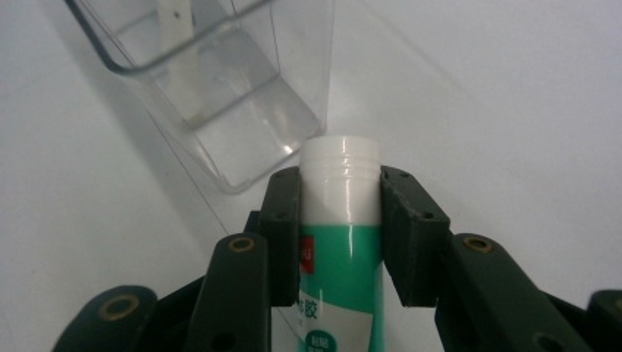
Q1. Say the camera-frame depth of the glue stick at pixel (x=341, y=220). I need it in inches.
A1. I'd say 3.4 inches.

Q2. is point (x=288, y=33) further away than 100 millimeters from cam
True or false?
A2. True.

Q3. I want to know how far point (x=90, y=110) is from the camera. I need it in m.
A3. 0.165 meters.

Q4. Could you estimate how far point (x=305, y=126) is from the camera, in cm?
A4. About 15.8 centimeters from the camera.

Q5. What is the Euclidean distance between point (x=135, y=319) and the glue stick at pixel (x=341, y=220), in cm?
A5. It's about 5.2 centimeters.

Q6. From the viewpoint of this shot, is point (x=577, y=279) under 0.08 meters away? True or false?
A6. False.

